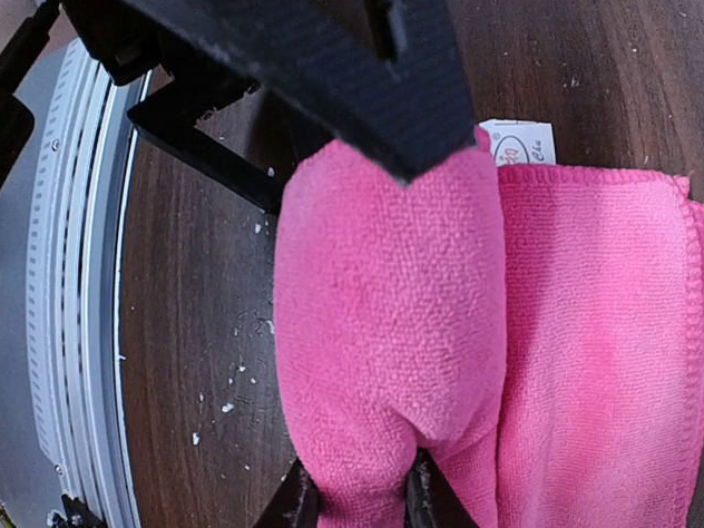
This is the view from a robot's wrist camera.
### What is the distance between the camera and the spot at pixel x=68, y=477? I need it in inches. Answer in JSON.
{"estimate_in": 8.9}

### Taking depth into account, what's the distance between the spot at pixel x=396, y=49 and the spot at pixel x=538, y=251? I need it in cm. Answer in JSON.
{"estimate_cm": 7.2}

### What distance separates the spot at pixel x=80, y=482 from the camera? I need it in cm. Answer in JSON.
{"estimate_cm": 22.6}

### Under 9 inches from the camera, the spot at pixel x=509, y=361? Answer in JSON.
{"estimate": true}

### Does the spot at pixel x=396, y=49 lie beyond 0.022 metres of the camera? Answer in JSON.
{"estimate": true}

